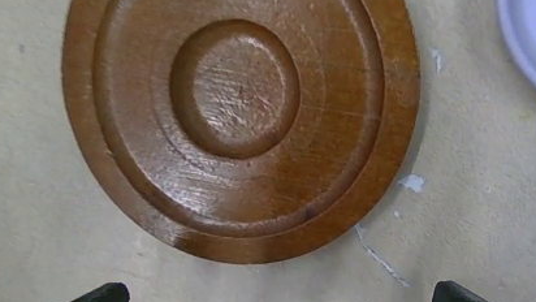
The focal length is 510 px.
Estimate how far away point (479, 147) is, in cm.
15.0
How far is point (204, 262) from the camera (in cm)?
17.7
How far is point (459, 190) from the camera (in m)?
0.155
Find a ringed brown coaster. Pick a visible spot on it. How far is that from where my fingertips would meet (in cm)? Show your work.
Where the fingertips would meet: pixel (279, 294), depth ≈ 14.8 cm
Ringed brown coaster: pixel (241, 61), depth ≈ 15.1 cm
Ahead = object depth - fingertip depth = 15.1 - 14.8 = 0.3 cm
Right of the fingertips ≈ -1.1 cm
Down from the fingertips ≈ -6.9 cm
Distance = √(ahead² + right² + down²) = √(0.3² + (-1.1)² + (-6.9)²) = 7.0 cm
